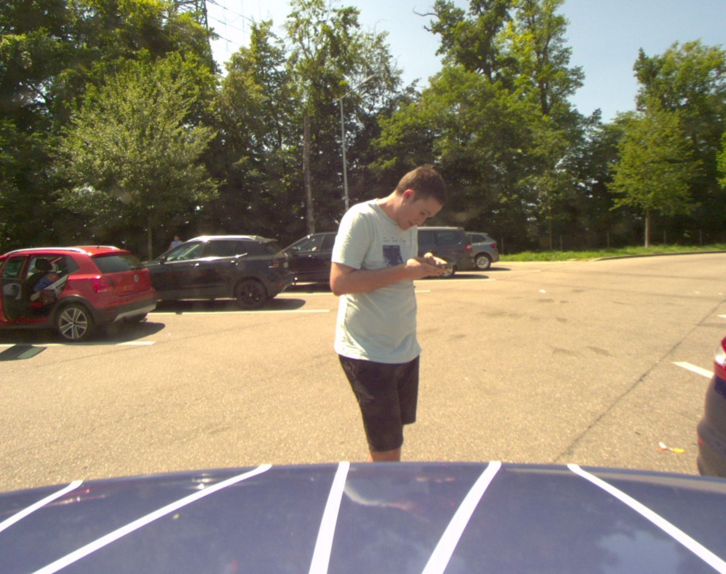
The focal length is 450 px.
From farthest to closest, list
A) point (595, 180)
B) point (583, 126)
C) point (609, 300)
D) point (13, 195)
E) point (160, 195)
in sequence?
1. point (583, 126)
2. point (595, 180)
3. point (13, 195)
4. point (160, 195)
5. point (609, 300)

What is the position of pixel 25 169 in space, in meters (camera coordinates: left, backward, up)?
(14.92, -18.62, 5.15)

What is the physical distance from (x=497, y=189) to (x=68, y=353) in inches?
949

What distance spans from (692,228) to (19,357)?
44360mm

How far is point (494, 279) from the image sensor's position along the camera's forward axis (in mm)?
15354

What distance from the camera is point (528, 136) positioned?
2800 centimetres

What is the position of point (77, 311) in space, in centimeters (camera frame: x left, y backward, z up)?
(445, -684, -37)

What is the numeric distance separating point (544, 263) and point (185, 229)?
17.0m

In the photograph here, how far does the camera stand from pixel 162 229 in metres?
21.2

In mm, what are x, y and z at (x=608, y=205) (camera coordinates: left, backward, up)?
(-18581, -34283, 6262)

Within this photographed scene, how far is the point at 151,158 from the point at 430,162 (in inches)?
668

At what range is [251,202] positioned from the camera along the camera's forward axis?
86.3 ft

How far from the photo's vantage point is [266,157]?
78.3 feet

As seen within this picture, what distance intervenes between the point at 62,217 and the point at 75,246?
1.49 metres

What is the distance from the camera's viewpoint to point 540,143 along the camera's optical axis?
80.6 feet

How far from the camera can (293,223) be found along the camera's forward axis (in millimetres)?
24920

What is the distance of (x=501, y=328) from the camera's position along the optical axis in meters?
7.83

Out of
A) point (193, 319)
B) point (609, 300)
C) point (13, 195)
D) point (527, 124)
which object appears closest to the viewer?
point (193, 319)

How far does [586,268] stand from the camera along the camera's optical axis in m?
18.2

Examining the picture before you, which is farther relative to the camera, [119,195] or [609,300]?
[119,195]

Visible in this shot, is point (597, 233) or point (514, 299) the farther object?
point (597, 233)

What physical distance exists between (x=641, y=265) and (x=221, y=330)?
1779cm

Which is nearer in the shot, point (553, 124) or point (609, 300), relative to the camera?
point (609, 300)
